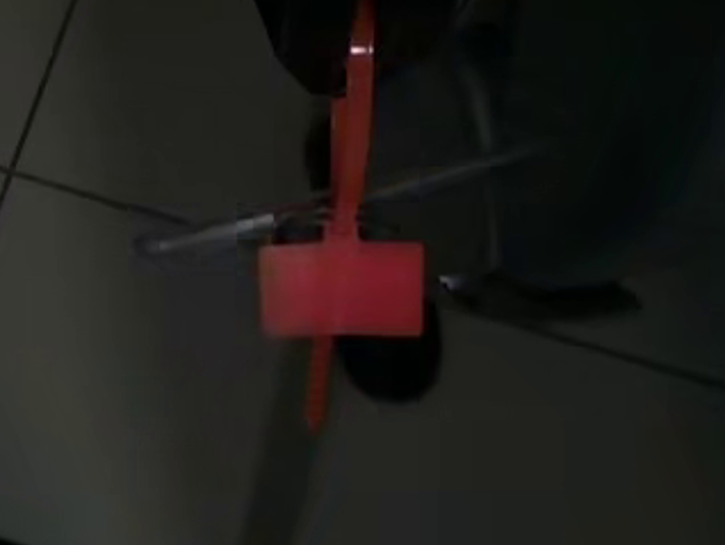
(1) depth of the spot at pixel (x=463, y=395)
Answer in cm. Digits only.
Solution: 66.4
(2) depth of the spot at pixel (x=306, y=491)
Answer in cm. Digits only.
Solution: 64.9
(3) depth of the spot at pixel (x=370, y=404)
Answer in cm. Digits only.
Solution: 65.7
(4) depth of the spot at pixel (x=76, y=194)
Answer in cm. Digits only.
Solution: 64.7
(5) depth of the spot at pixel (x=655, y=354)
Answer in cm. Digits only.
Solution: 68.3
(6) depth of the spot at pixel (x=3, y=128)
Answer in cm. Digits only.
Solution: 64.6
